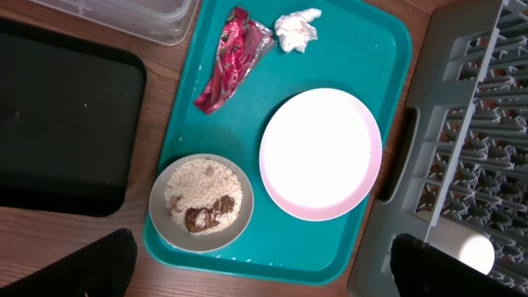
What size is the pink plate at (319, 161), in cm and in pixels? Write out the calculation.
Real size ≈ 18.8 cm
Edges: (290, 214), (350, 94)
Apparent size = sqrt((350 - 290)^2 + (214 - 94)^2) = 134 px
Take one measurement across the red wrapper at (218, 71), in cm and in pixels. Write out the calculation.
Real size ≈ 12.5 cm
Edges: (194, 103), (257, 22)
Apparent size = sqrt((257 - 194)^2 + (103 - 22)^2) = 103 px
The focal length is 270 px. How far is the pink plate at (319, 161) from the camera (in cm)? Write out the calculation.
Distance from the camera = focal length * real size / apparent size = 270 * 18.8 / 134 = 37.9 cm
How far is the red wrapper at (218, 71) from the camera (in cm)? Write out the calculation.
Distance from the camera = focal length * real size / apparent size = 270 * 12.5 / 103 = 32.8 cm
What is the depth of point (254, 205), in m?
0.38
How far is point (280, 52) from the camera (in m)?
0.36
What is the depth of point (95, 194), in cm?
32.7
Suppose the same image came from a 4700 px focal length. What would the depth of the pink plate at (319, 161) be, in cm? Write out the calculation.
Distance from the camera = focal length * real size / apparent size = 4700 * 18.8 / 134 = 659.4 cm
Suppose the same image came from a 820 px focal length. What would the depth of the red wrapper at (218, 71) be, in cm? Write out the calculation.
Distance from the camera = focal length * real size / apparent size = 820 * 12.5 / 103 = 99.5 cm
